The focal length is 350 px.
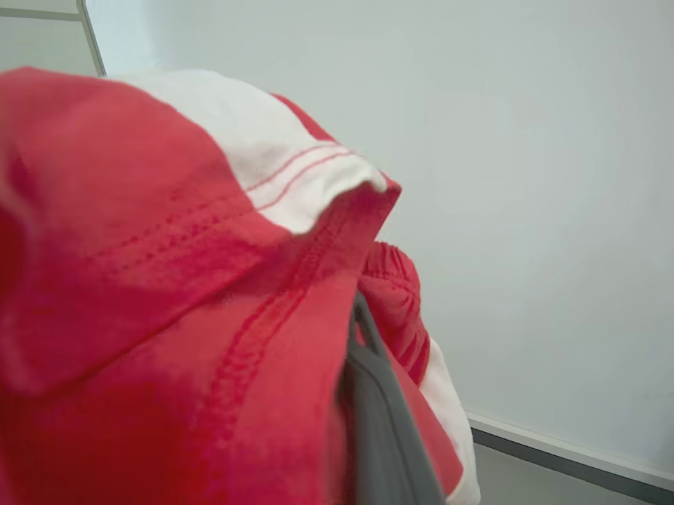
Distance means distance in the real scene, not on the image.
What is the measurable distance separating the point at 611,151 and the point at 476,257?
217mm

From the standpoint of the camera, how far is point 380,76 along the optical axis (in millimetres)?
535

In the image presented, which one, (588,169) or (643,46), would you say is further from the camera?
(588,169)

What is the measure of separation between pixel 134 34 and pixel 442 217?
754 millimetres

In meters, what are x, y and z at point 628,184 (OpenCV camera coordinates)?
(0.344, -0.081, 0.395)

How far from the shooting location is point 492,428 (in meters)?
0.623

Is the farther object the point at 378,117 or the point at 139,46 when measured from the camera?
the point at 139,46

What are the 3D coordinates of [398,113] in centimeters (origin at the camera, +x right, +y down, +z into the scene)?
(9.2, -21.3, 53.8)

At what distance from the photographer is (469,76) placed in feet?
1.513

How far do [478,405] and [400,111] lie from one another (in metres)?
0.556

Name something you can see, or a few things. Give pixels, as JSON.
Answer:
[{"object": "red fabric", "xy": [142, 280]}]

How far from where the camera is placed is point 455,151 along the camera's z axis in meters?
0.505

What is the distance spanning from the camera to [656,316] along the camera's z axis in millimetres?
419

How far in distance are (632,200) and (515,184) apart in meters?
0.135

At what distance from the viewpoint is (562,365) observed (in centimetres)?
51.5

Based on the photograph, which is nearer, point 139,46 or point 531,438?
point 531,438

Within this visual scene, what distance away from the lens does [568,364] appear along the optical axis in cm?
51.0

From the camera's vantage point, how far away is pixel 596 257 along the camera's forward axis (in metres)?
0.440
